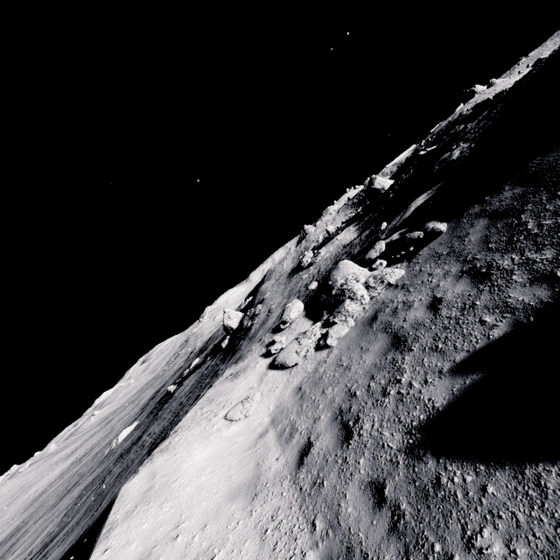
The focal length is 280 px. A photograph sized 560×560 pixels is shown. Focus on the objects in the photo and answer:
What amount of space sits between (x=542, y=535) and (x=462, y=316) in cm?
343

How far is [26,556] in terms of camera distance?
103 ft

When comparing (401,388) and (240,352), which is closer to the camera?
(401,388)

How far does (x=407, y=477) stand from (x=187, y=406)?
2981 centimetres

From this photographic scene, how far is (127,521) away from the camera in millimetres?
5812

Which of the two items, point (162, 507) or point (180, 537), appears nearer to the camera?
point (180, 537)

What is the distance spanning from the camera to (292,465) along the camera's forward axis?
17.7ft

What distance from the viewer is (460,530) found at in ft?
9.07

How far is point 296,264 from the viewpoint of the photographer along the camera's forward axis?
125ft

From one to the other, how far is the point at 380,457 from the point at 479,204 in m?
7.52

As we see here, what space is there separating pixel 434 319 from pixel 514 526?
3.68 meters

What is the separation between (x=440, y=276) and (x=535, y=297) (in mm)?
2679

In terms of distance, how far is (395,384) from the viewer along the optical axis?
16.6ft

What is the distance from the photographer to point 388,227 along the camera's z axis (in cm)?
1988

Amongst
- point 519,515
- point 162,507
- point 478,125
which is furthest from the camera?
point 478,125

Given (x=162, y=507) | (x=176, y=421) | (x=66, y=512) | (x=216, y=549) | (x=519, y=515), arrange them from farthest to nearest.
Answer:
1. (x=66, y=512)
2. (x=176, y=421)
3. (x=162, y=507)
4. (x=216, y=549)
5. (x=519, y=515)

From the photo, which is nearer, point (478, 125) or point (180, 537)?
point (180, 537)

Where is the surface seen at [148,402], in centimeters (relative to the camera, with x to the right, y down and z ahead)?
(-3695, 3425, 7856)

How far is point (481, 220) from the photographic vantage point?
7336 mm

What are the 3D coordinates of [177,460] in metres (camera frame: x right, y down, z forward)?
(-2.68, 4.71, 7.30)

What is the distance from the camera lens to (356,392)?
575cm

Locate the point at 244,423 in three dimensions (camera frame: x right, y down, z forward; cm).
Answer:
(-99, 400, 784)

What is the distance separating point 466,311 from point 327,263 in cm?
2468
